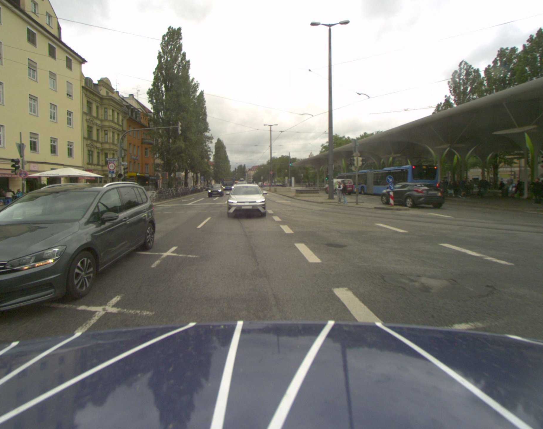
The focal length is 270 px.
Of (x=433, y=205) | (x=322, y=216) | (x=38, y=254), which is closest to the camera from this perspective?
(x=38, y=254)

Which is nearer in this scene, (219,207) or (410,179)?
(219,207)

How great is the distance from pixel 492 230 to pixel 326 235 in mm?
6489

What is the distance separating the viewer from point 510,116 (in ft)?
76.9

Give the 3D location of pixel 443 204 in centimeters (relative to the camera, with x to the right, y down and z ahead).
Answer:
(878, -64, 1523)

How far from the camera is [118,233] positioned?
453 centimetres

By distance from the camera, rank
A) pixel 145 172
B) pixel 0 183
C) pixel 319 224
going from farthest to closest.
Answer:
pixel 145 172 → pixel 0 183 → pixel 319 224

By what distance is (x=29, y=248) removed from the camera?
125 inches

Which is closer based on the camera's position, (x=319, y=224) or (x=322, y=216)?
(x=319, y=224)

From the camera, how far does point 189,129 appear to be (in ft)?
151

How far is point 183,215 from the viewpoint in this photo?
47.3 ft

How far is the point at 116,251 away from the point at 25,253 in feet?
5.16

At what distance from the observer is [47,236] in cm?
348

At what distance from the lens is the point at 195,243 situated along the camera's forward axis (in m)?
7.58

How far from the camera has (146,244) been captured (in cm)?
613

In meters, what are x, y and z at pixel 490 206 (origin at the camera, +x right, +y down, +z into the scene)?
(15.28, -0.73, 21.16)

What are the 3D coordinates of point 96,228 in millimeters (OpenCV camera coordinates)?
(-2781, 220, 4002)

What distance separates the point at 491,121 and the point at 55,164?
1627 inches

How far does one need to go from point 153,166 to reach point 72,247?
56814 millimetres

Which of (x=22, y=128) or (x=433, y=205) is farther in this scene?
(x=22, y=128)

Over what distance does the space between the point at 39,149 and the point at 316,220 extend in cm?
2852

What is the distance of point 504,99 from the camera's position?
1629 cm

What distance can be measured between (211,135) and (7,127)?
55.3 metres
